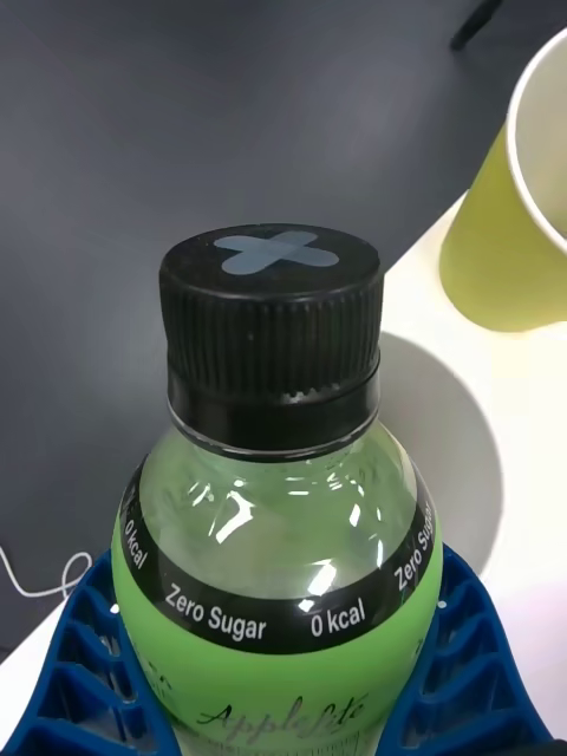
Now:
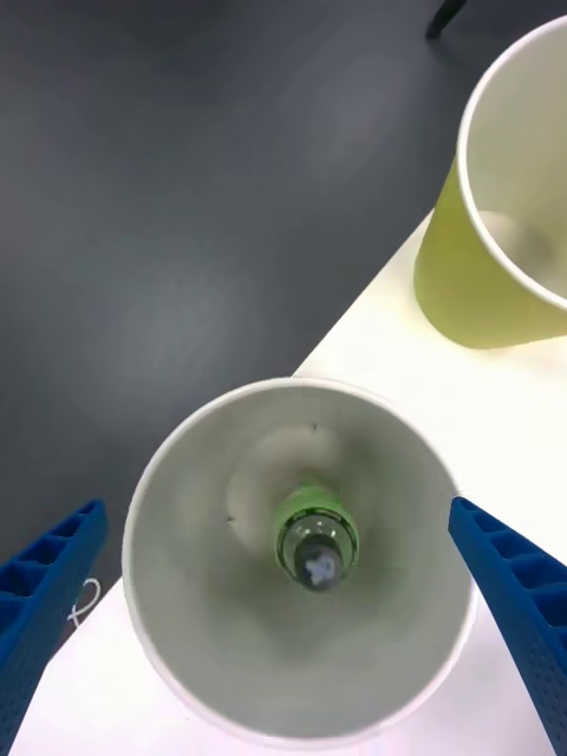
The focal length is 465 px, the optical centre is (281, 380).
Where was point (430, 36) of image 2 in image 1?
[454, 47]
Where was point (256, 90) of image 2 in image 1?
[282, 86]
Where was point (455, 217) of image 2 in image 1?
[497, 191]
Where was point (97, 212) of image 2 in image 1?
[117, 192]
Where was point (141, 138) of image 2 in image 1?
[165, 124]
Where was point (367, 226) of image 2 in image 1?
[382, 226]
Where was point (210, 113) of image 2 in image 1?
[236, 105]
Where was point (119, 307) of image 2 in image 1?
[133, 288]
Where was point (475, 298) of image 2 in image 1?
[506, 273]
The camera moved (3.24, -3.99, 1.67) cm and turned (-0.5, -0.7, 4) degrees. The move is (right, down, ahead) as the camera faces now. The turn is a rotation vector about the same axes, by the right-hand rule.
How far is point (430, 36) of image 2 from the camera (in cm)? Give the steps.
Same point in image 1: (454, 47)
Lens distortion: small
Without the rotation = (454, 47) rotated by (0.5, 0.7, -4) degrees = (438, 28)
Shift in x = 438 - 430 = 8 px, too small to triangulate
Depth: about 134.8 cm
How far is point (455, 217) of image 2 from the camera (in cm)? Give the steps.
Same point in image 1: (497, 191)
Lens distortion: small
Without the rotation = (497, 191) rotated by (0.5, 0.7, -4) degrees = (491, 170)
Shift in y = 170 - 217 = -47 px
Pixels from centre = 170 - 380 = -210 px
Depth = (focal length * move down - pixels from centre * move ahead) / shift = (465 * (-3.99) - (-210) * 1.67) / (-47) = (-1855.35 - (-350.7)) / (-47) = -1504.65 / (-47) = 32.0 cm
